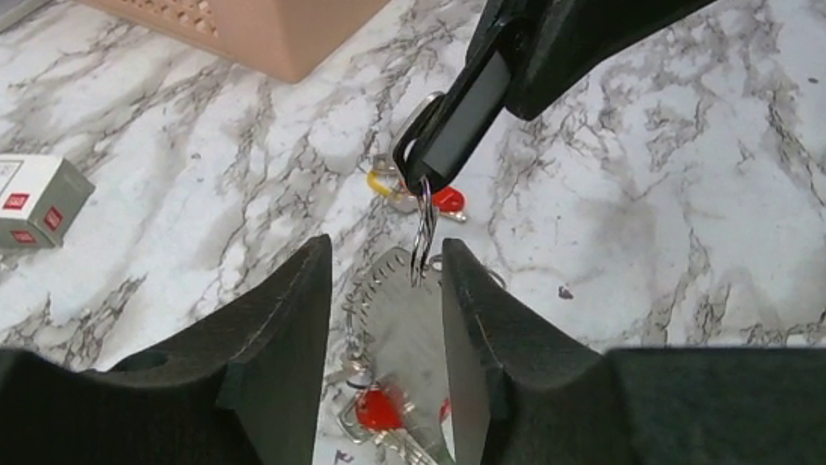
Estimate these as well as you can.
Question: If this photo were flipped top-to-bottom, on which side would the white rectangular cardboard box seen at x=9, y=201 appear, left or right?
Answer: left

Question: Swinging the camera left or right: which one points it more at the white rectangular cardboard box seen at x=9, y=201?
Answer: left

